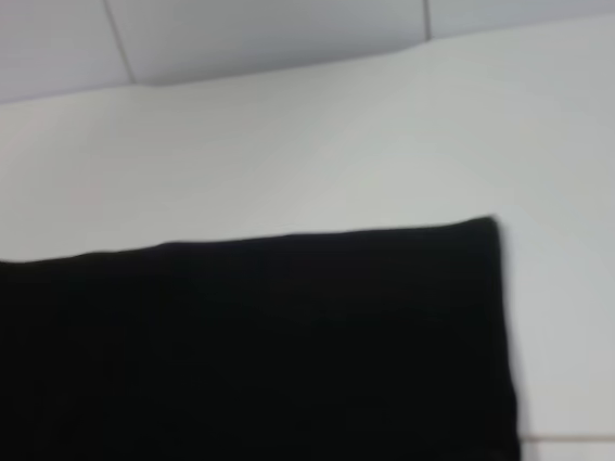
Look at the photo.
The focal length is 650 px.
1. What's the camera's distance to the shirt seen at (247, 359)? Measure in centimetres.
39.2 centimetres
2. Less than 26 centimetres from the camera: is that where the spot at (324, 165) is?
no
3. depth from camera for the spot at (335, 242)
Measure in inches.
18.9 inches
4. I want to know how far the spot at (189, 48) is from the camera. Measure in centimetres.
82.0 centimetres
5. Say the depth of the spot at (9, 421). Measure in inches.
15.4 inches
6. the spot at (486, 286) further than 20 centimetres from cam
yes
